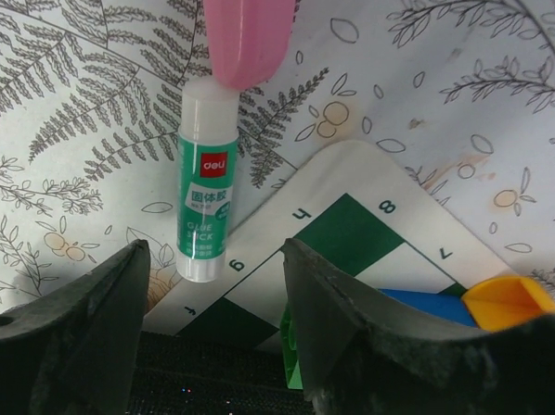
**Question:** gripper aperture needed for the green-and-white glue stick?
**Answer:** Just about 0.018 meters.

